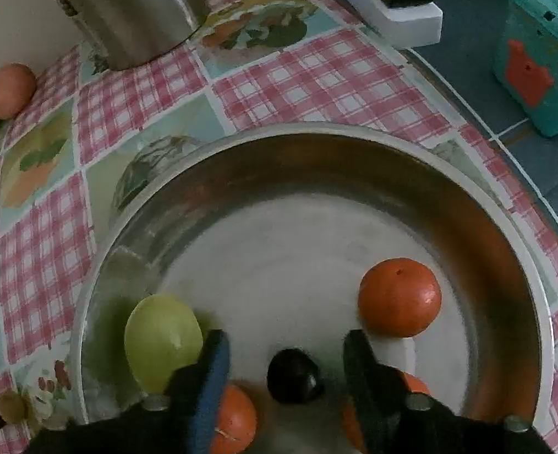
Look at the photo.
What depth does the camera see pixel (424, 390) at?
11.5 cm
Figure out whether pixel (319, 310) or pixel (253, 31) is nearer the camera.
Pixel (319, 310)
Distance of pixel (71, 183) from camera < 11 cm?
Nope
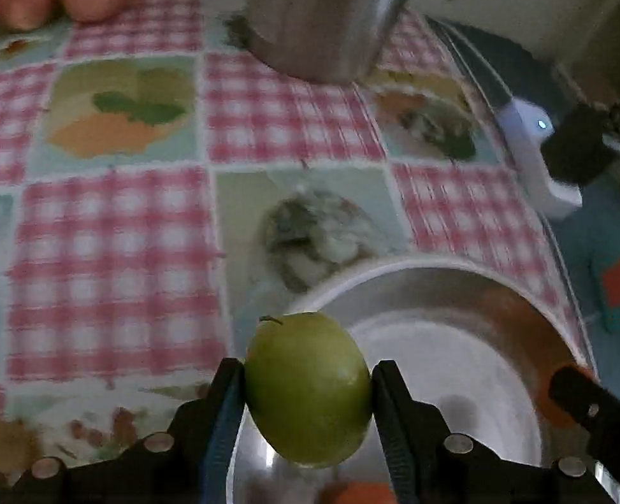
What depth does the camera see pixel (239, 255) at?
21.5 cm
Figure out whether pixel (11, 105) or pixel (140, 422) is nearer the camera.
Pixel (140, 422)
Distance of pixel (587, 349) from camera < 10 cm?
Nope
